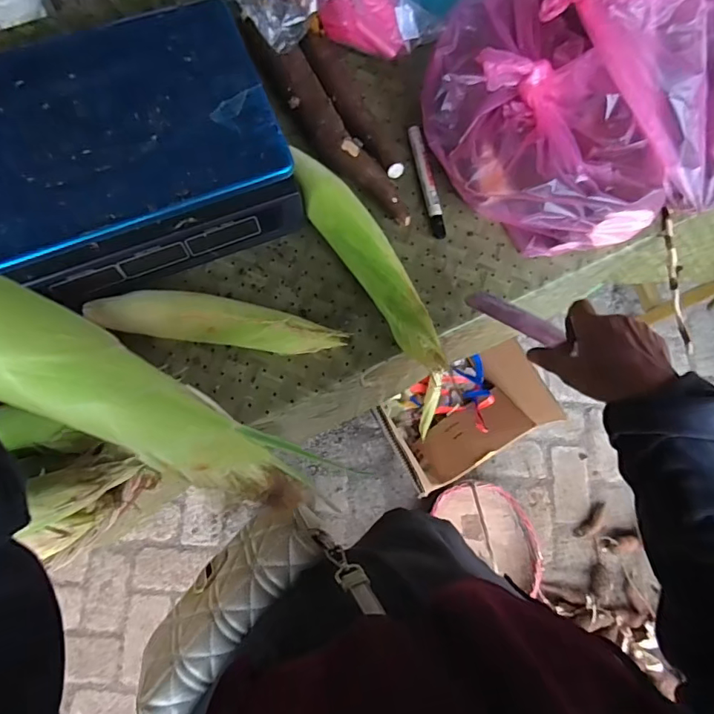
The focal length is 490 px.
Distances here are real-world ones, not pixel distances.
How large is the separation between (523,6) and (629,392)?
470 millimetres

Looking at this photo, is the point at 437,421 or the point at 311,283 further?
the point at 437,421

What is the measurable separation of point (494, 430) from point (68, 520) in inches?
37.56

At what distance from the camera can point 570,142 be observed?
526mm

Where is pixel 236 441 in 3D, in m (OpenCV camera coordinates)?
(-0.067, 0.047, 0.272)

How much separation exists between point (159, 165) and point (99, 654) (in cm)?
116.3

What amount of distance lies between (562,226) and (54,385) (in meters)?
0.521

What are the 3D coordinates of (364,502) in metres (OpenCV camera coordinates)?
(0.018, 0.375, 1.267)

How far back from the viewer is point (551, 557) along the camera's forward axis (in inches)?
49.84

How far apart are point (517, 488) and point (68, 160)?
1.211 metres

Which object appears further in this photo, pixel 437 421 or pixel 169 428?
pixel 437 421

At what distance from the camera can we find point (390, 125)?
624 mm

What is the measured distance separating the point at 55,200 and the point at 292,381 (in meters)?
0.288

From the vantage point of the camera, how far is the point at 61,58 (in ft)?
1.661

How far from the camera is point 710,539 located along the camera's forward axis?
0.322m

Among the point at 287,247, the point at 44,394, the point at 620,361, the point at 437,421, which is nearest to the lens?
the point at 44,394

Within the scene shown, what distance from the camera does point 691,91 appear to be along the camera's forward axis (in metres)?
0.461

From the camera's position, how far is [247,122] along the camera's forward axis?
0.497m

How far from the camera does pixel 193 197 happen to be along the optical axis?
47.5 centimetres

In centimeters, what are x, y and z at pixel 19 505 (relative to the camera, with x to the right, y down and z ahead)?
(-15.9, 7.0, 23.2)

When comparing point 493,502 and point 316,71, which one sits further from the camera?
point 493,502

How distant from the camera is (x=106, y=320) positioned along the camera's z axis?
512 mm

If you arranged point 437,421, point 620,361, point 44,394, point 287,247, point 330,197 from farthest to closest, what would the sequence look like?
point 437,421, point 287,247, point 330,197, point 620,361, point 44,394
